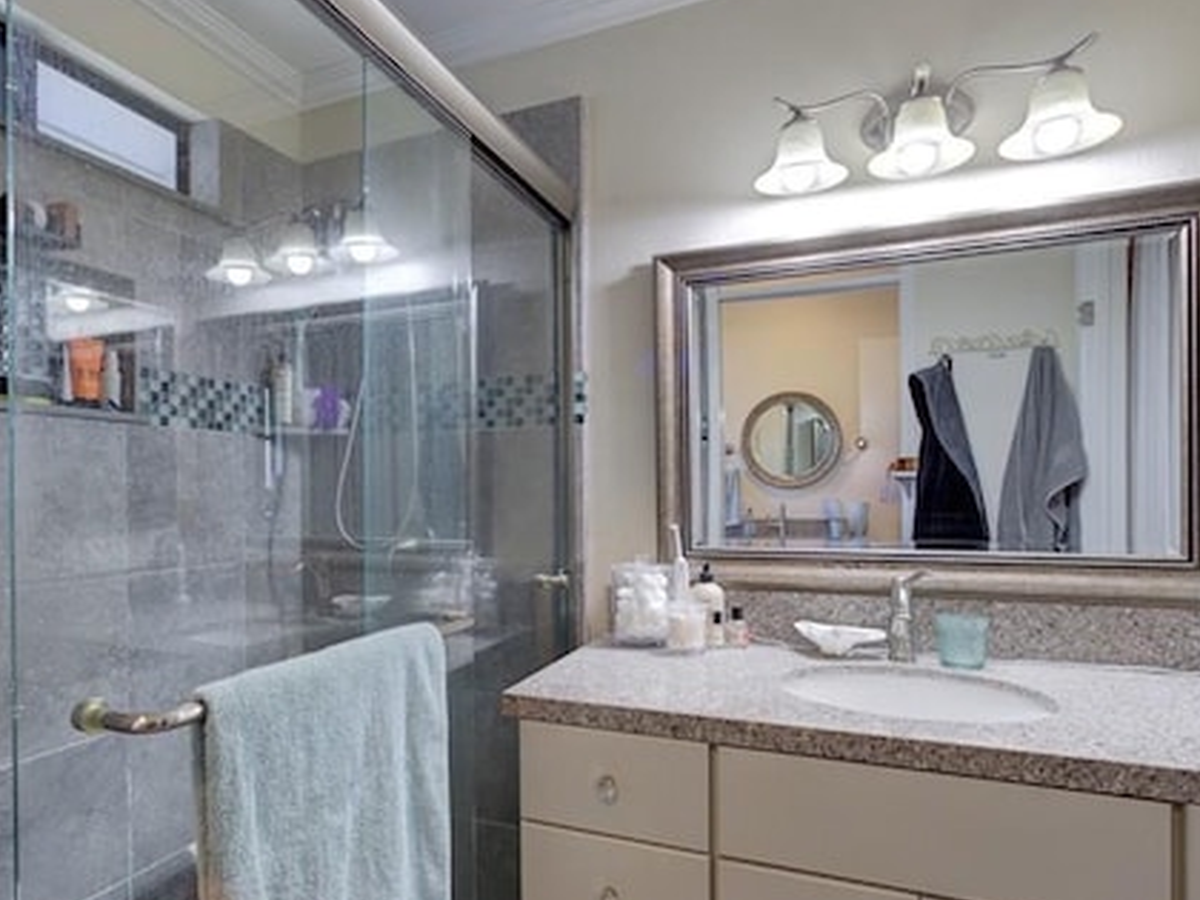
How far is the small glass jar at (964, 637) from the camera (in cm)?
139.6
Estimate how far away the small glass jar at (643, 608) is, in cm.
161.4
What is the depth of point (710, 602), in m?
1.565
